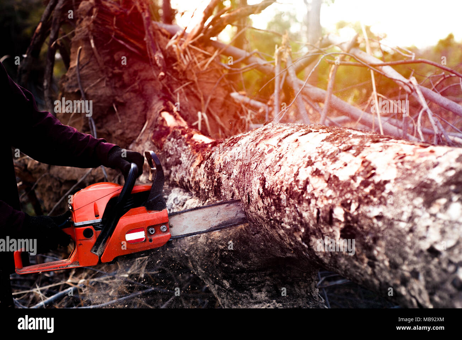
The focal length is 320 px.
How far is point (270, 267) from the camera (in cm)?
97.2
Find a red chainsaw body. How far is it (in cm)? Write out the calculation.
Position in the image: (119, 237)
Edges: (15, 260), (166, 210)
Apparent span = √((166 - 15)² + (260 - 210)²) = 159 px
Actual span ≈ 41.9 cm
Depth = focal length × actual span / apparent span = 320 × 41.9 / 159 = 84.3 cm
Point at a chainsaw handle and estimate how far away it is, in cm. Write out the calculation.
Position in the image: (115, 212)
Edges: (96, 254), (137, 165)
Apparent span = √((137 - 96)² + (254 - 165)²) = 98 px
Actual span ≈ 25.6 cm
Depth = focal length × actual span / apparent span = 320 × 25.6 / 98 = 83.6 cm
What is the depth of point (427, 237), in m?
0.510
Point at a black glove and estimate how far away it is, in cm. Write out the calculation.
Position in the image: (46, 231)
Edges: (21, 230), (70, 237)
Apparent span = √((70 - 21)² + (237 - 230)²) = 49 px
Actual span ≈ 12.7 cm
Depth = focal length × actual span / apparent span = 320 × 12.7 / 49 = 82.9 cm
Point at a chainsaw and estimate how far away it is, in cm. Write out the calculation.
Position in the image: (129, 221)
Edges: (15, 252), (238, 201)
Apparent span = √((238 - 15)² + (252 - 201)²) = 229 px
Actual span ≈ 61.1 cm
Depth = focal length × actual span / apparent span = 320 × 61.1 / 229 = 85.4 cm
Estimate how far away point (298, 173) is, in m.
0.708
